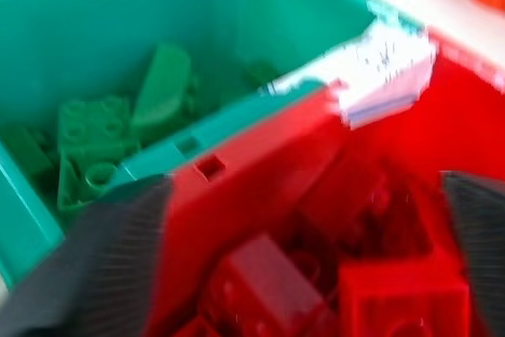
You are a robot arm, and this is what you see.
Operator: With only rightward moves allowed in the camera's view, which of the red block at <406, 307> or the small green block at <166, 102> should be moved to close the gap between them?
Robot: The small green block
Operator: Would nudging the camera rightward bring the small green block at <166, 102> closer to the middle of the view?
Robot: No
